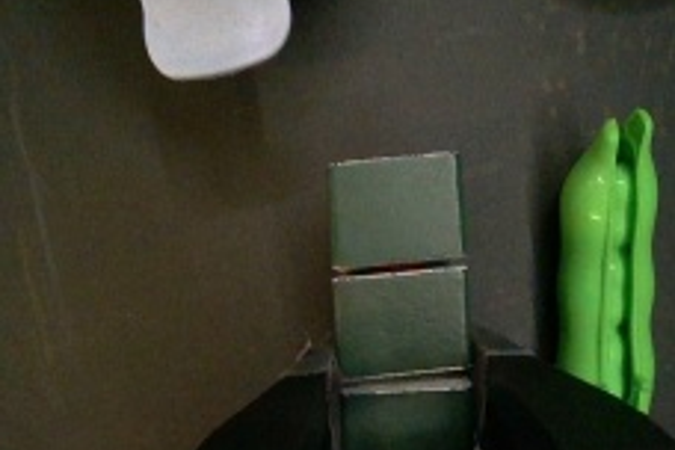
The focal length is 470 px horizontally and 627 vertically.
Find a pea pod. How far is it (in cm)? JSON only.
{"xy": [608, 262], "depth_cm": 16.2}
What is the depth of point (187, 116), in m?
0.177
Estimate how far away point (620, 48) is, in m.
0.182
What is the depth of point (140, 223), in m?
0.178
